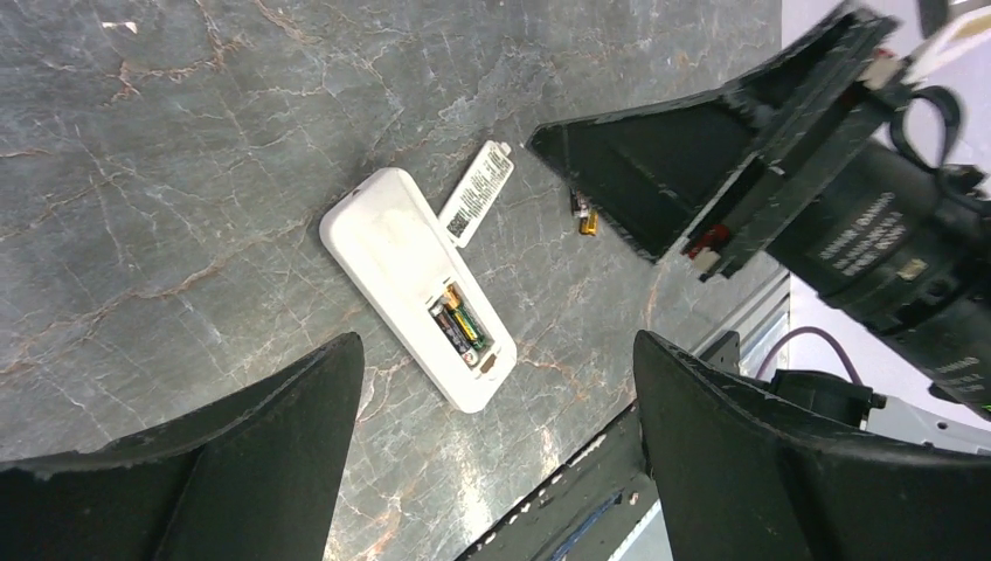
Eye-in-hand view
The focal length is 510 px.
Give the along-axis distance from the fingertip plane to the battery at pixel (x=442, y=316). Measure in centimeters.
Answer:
6.2 centimeters
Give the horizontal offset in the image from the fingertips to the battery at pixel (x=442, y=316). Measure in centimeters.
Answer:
Left by 2.7 centimeters
